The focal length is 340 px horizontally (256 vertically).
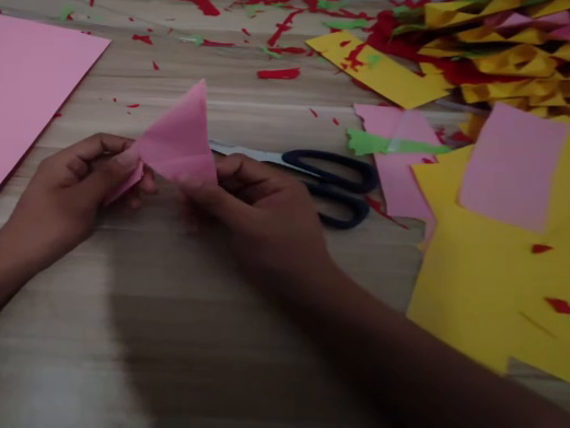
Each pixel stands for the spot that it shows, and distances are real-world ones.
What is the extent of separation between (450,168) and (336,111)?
111 mm

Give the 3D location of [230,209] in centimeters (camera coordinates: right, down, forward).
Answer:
(-3.0, -0.1, 21.8)

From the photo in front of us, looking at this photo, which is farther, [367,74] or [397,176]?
[367,74]

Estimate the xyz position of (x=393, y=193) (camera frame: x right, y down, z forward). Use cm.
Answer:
(8.3, -2.7, 35.6)

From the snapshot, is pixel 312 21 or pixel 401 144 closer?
pixel 401 144

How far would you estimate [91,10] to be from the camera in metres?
0.30

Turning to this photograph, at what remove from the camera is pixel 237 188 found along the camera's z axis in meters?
0.26

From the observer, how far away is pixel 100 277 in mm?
242

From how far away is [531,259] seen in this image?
14.84 inches

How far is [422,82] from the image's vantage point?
42.3cm

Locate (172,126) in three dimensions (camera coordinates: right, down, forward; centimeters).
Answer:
(-5.9, -6.5, 19.0)

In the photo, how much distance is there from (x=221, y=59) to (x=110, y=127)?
16.9 centimetres

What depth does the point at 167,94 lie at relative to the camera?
1.003 ft

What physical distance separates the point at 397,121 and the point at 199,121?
9.98 inches

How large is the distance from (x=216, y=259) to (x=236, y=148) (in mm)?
123

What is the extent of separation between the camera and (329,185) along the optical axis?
0.33 meters

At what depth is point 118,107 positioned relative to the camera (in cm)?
28.2

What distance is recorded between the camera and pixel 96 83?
0.925ft

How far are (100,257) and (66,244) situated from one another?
0.06 metres

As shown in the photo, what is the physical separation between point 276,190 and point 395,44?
0.33 metres
